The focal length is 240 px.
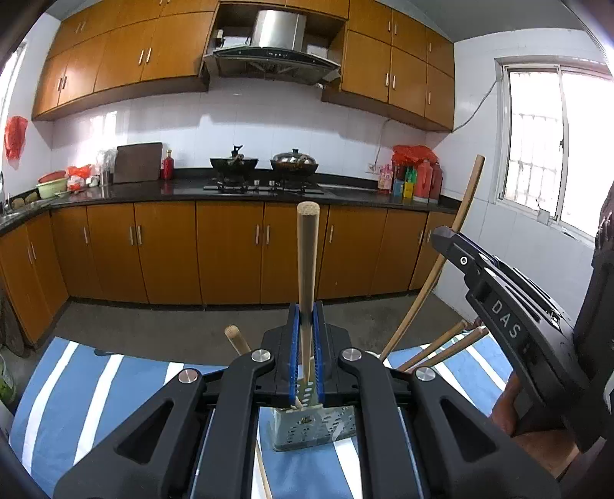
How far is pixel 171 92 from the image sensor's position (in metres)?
1.257

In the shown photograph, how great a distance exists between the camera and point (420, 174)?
1711 mm

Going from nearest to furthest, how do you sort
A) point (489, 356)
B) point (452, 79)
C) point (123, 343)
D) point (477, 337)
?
1. point (477, 337)
2. point (489, 356)
3. point (123, 343)
4. point (452, 79)

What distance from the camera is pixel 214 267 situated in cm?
131.9

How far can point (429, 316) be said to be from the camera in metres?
1.616

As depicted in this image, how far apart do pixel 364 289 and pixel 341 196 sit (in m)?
0.693

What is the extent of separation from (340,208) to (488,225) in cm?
116.4

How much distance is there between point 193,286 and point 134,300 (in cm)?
47.0

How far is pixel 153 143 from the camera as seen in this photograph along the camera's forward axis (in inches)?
53.54

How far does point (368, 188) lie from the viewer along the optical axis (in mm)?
1979

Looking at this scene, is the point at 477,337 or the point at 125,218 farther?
the point at 125,218

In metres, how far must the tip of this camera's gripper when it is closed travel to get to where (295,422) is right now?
0.164

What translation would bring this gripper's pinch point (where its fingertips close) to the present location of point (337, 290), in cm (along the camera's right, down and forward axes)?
(21.8, 25.4, 149.3)

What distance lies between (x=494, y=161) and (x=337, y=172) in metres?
1.298

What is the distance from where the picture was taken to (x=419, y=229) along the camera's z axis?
63.52 inches

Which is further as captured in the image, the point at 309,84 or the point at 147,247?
the point at 309,84

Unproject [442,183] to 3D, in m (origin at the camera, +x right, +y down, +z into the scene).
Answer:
(1.234, -0.594, 1.838)

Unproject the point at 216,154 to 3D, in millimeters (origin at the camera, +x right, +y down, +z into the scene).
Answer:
(-665, -703, 1574)

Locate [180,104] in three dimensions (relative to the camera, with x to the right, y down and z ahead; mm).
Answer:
(-935, -1079, 1345)

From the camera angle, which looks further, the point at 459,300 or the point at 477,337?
the point at 459,300

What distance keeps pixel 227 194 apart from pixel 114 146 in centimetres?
122.0

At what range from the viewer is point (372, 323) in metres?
1.498

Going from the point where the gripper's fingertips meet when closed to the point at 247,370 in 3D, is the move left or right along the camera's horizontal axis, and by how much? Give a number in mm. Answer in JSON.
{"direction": "left", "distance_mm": 18}

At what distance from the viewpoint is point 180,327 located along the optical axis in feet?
4.020

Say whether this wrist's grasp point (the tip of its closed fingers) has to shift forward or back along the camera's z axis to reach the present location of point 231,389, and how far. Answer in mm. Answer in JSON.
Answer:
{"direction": "back", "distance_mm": 73}

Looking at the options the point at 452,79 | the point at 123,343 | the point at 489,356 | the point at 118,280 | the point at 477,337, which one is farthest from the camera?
the point at 452,79

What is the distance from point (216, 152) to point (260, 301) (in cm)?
112.1
